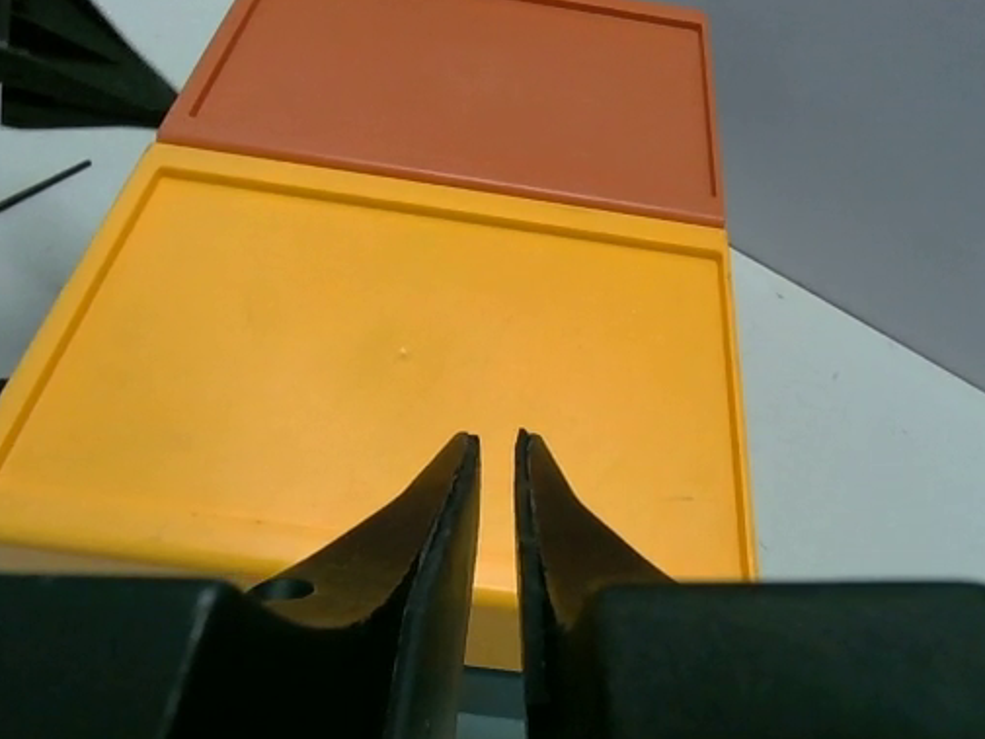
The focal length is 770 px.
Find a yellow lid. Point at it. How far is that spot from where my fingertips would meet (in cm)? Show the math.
Where the fingertips would meet: at (497, 453), depth ~ 14.9 cm
Yellow lid: at (373, 357), depth ~ 25.1 cm
Forward = object depth - fingertip depth = 25.1 - 14.9 = 10.2 cm
Right of the fingertips ~ -4.5 cm
Down from the fingertips ~ -2.0 cm
Distance = sqrt(forward**2 + right**2 + down**2) = sqrt(10.2**2 + (-4.5)**2 + (-2.0)**2) = 11.3 cm
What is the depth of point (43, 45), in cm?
33.3
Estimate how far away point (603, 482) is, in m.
0.236
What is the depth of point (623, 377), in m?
0.260
